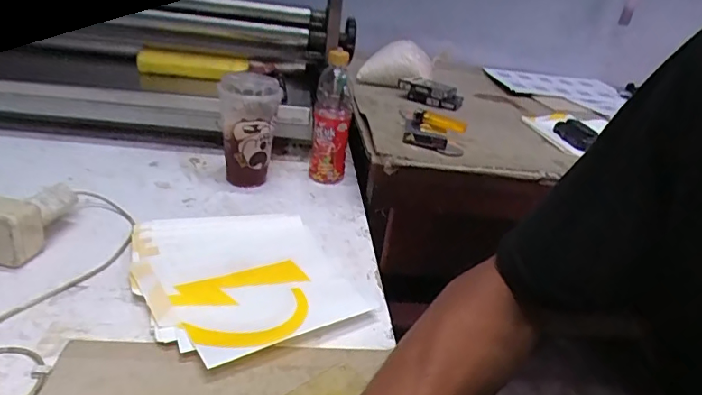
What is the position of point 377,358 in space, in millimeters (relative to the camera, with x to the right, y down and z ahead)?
(23, 142, 446)

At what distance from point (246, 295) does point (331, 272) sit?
0.10m

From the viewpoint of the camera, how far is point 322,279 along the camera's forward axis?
534 millimetres

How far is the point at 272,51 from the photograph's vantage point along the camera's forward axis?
90.7 centimetres

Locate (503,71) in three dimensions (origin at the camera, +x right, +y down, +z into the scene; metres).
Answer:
(0.396, -0.326, 1.310)

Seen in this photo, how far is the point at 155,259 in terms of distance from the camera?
20.98 inches

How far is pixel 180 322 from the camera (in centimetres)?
44.2

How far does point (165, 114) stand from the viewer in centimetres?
88.0

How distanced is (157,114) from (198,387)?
0.61 m

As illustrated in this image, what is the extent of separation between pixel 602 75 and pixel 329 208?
1052 mm

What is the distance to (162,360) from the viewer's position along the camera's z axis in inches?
16.49

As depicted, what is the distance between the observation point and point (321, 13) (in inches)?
31.50

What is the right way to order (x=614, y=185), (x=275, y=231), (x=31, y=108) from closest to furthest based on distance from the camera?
(x=614, y=185)
(x=275, y=231)
(x=31, y=108)

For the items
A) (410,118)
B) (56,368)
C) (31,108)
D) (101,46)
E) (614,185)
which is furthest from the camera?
(101,46)

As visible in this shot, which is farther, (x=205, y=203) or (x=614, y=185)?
(x=205, y=203)

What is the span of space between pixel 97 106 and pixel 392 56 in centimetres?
57.8

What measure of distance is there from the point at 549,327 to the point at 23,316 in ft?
1.46

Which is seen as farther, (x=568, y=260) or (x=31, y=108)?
(x=31, y=108)

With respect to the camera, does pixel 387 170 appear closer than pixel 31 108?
Yes

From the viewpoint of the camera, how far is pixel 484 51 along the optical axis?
126.4cm

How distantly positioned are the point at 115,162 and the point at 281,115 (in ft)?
0.92

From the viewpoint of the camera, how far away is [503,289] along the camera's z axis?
385 mm

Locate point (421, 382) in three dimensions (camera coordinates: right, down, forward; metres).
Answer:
(0.045, 0.118, 0.322)
